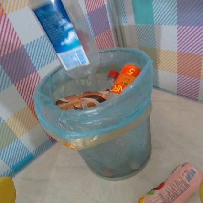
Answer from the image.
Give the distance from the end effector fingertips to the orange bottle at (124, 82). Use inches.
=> 12.7 inches
